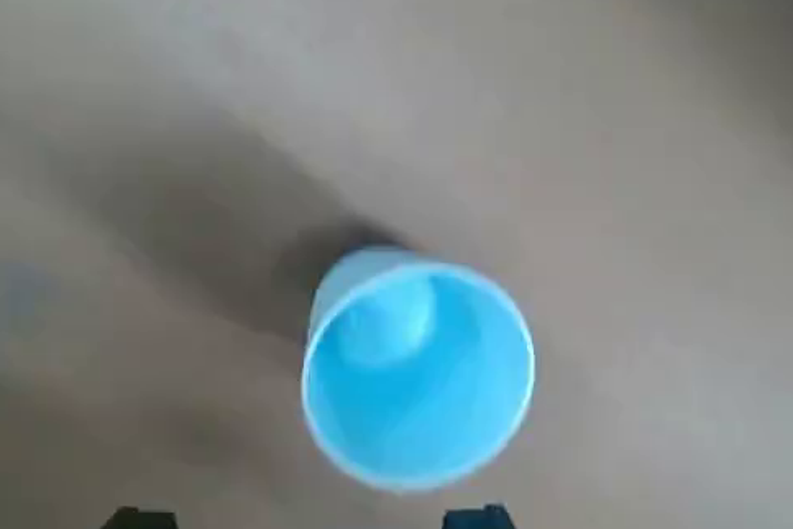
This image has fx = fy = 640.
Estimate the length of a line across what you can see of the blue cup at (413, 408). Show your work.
Actual size ≈ 7.7 cm
Endpoints: (403, 490), (434, 259)
Apparent size = √((434 − 403)² + (490 − 259)²) = 233 px
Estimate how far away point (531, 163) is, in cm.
27.0
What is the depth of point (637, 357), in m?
0.307
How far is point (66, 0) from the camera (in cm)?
22.8
